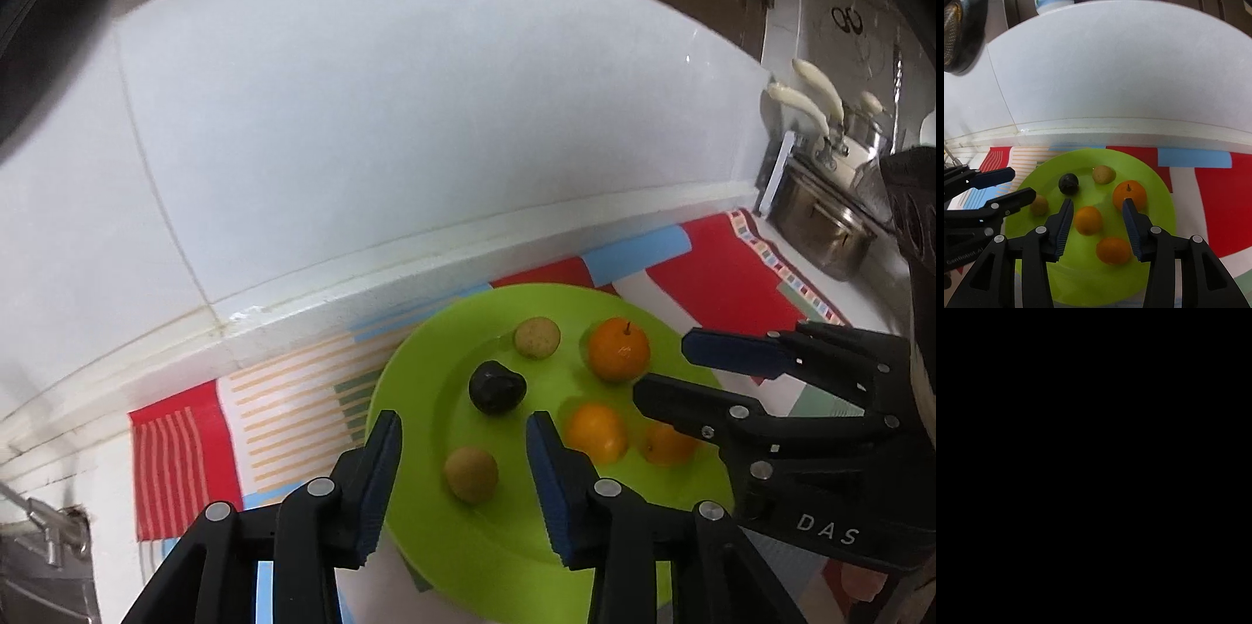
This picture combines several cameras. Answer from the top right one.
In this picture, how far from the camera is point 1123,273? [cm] Its depth is about 10.8 centimetres.
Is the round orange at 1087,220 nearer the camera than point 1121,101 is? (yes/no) Yes
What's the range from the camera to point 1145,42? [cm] Roughly 13.8 centimetres from the viewpoint.
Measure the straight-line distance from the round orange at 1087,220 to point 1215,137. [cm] The distance is about 24.6 centimetres.
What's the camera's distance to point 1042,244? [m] 0.064 metres or so.
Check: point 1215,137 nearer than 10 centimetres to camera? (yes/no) No
